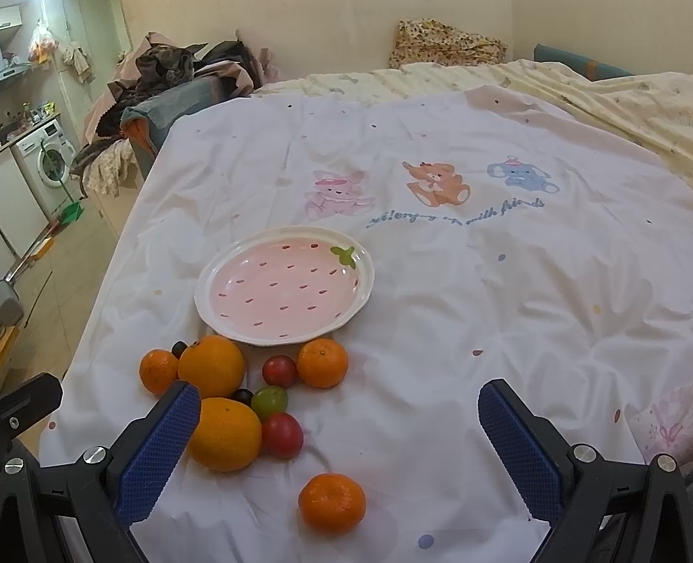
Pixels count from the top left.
### What's the camera's distance to the spot at x=356, y=447? [cm] Leave out the unit.
22.9

### Depth reading at the spot at x=554, y=402? [cm] Leave out the unit.
22.5

### What is the direct line distance between the spot at x=554, y=402 and the spot at x=356, y=447? [cm] Leave out the unit.
16.3

### Estimate how far from the lens the spot at x=208, y=28 is. [cm] Leave out the unit.
123.1

### How far away from the viewer does the spot at x=324, y=33 sit? [cm] Leave out the unit.
135.3

### How far apart are the spot at x=324, y=33 and the spot at x=454, y=112 in real space, point to point? [cm] Leave out the unit.
105.9

### The spot at x=454, y=112 — depth? [cm] Leave out the unit.
77.2

